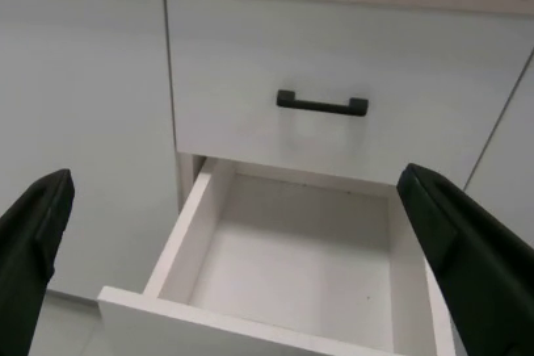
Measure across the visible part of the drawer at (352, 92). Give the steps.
Actual size ≈ 37.2 cm
Opposite edges: (171, 79), (504, 103)
Apparent size = sqrt((504 - 171)^2 + (103 - 79)^2) = 334 px
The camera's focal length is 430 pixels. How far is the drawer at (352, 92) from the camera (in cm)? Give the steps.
Distance = focal length * actual size / apparent size = 430 * 37.2 / 334 = 47.9 cm
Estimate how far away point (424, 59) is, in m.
0.449
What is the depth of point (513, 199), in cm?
52.4
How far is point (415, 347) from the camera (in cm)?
50.0
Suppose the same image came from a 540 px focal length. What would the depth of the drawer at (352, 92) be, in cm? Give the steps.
Distance = focal length * actual size / apparent size = 540 * 37.2 / 334 = 60.1 cm
